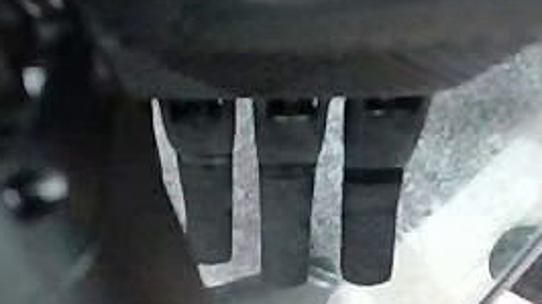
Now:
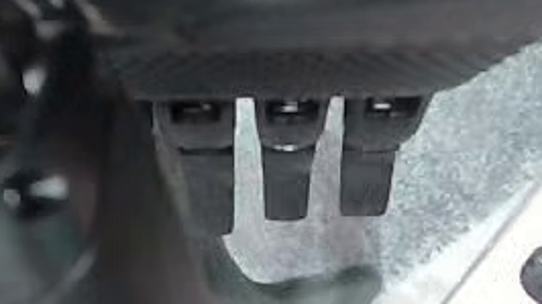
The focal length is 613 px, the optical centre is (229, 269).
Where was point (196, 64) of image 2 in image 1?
on the gripper
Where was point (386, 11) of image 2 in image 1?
on the gripper
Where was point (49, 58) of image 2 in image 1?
on the gripper
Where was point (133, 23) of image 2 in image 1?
on the gripper
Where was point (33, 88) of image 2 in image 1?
on the gripper
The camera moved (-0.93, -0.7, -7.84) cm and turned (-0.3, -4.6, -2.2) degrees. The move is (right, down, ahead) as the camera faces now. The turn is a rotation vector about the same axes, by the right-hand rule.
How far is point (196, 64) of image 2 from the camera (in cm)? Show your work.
In image 1: it moves with the camera, so can't triangulate
Depth ≈ 7.7 cm
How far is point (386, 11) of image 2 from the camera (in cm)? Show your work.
In image 1: it moves with the camera, so can't triangulate
Depth ≈ 5.5 cm
